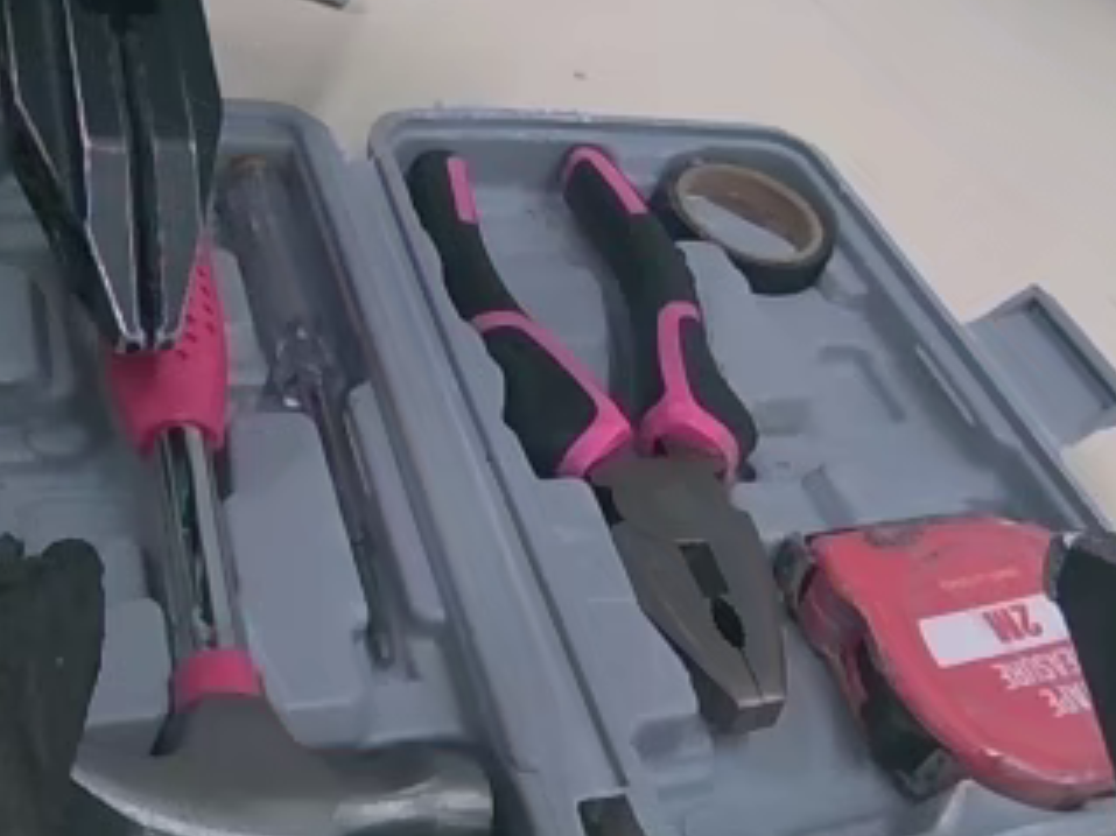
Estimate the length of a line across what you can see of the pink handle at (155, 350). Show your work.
Real size ≈ 2.0 cm
Edge pixels: (103, 356), (225, 344)
Size in pixels = √((225 − 103)² + (356 − 344)²) = 123 px
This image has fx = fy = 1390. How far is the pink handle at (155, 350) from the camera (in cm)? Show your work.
Distance = focal length × real size / size in pixels = 1390 × 2.0 / 123 = 22.6 cm
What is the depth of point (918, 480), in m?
0.27
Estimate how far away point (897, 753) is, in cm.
22.3
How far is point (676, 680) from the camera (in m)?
0.22
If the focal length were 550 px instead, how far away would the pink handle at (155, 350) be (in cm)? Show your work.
Distance = focal length × real size / size in pixels = 550 × 2.0 / 123 = 8.9 cm
